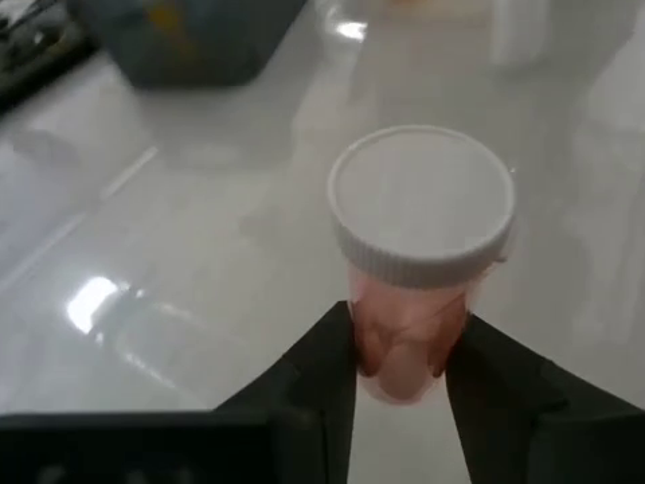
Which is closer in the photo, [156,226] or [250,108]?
[156,226]

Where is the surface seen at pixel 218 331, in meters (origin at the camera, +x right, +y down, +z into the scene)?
(-0.048, 0.042, 0.208)

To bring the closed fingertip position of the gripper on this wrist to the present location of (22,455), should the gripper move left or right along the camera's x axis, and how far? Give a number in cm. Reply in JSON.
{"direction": "left", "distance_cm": 4.4}

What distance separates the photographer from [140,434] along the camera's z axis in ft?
0.118

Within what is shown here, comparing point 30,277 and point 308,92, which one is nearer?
point 30,277

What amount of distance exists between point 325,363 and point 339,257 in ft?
0.484

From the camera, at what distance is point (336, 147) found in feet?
0.891

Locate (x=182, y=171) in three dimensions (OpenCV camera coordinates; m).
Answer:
(-0.089, -0.045, 0.286)

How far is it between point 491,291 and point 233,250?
0.434 feet

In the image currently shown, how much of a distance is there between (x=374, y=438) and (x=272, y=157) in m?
0.178

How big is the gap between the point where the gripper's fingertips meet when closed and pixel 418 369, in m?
0.021

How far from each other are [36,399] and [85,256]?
3.19 inches

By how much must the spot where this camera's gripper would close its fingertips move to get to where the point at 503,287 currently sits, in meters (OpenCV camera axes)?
(0.062, 0.000, 0.082)

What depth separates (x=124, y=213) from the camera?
27.2cm

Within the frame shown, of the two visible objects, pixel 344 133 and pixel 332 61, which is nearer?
pixel 344 133

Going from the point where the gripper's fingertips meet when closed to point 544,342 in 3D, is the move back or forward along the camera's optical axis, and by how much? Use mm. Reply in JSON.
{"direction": "forward", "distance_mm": 63}

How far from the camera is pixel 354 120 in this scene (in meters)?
0.284

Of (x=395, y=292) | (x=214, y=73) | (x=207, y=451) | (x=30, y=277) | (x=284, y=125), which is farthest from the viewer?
(x=214, y=73)

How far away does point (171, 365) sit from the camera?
0.662ft

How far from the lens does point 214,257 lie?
23.6 centimetres

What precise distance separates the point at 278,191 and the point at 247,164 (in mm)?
35

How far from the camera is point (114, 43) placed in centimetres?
34.3

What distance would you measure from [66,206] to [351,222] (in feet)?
0.913

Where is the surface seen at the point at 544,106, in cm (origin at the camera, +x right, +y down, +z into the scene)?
(13.7, -8.3, 25.6)

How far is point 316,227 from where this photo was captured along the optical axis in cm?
23.4

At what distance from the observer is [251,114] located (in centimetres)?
31.0

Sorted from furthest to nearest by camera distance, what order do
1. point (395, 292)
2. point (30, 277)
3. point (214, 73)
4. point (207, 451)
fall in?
1. point (214, 73)
2. point (30, 277)
3. point (395, 292)
4. point (207, 451)
